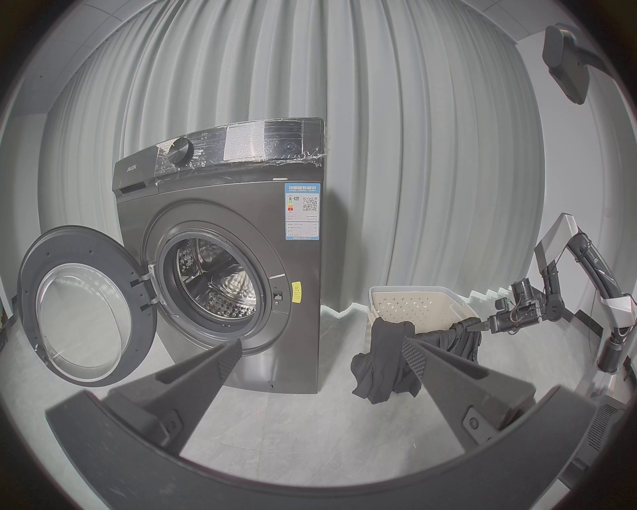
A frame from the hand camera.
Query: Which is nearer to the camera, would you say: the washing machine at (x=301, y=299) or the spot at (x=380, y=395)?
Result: The washing machine at (x=301, y=299)
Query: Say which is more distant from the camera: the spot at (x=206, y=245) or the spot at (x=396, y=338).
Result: The spot at (x=206, y=245)
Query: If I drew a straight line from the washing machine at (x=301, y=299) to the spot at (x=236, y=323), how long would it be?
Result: About 27 cm
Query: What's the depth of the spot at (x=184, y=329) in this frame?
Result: About 45 cm
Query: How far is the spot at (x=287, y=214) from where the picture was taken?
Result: About 33 cm
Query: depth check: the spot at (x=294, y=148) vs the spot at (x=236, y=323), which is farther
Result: The spot at (x=236, y=323)
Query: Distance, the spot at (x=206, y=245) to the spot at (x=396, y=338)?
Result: About 79 cm
